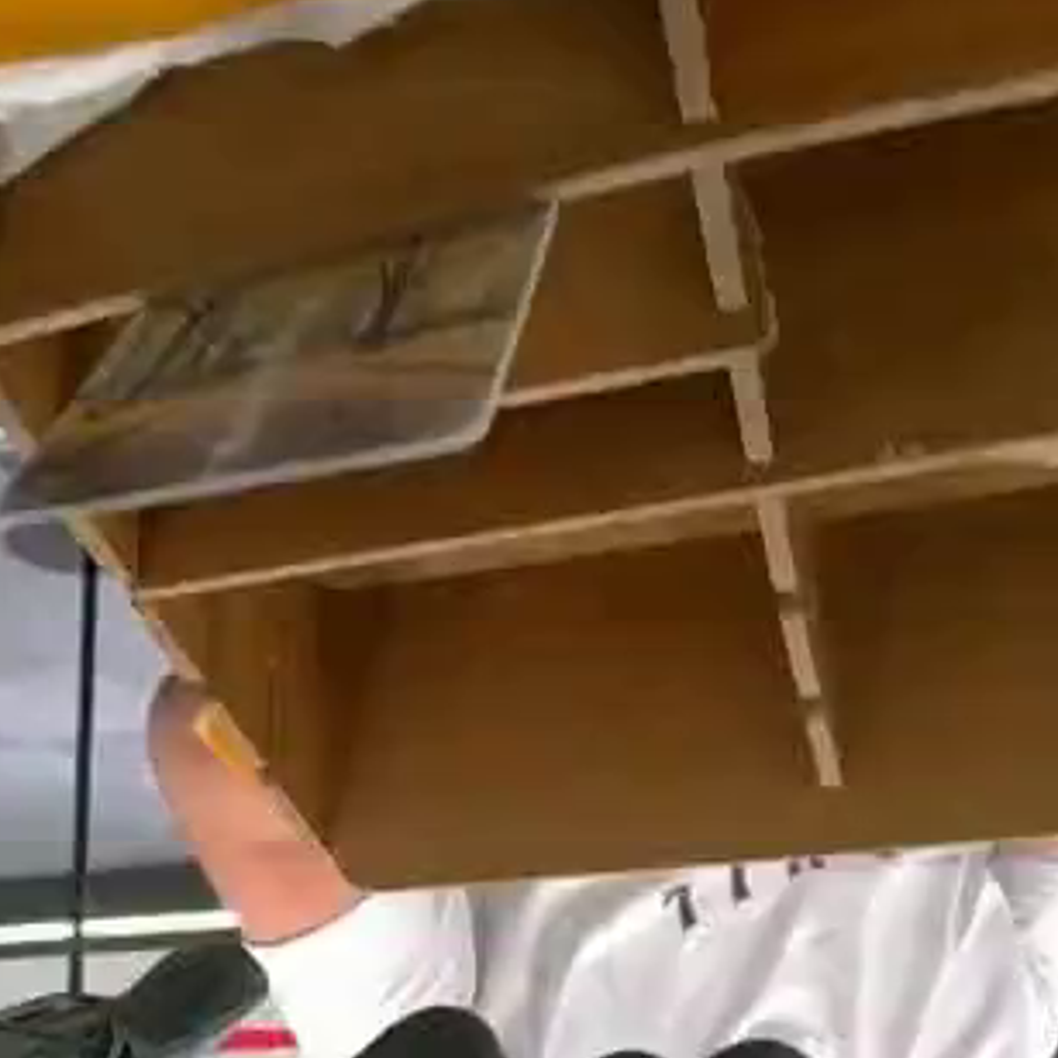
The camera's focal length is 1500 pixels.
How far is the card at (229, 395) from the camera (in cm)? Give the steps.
Real size ≈ 5.6 cm
Endpoints: (32, 446), (526, 320)
Size in the image = √((526 - 32)² + (446 - 320)²) = 510 px
Distance = focal length × real size / size in the image = 1500 × 5.6 / 510 = 16.5 cm
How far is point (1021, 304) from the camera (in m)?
0.196
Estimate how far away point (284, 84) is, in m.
0.184
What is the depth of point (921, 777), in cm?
25.8
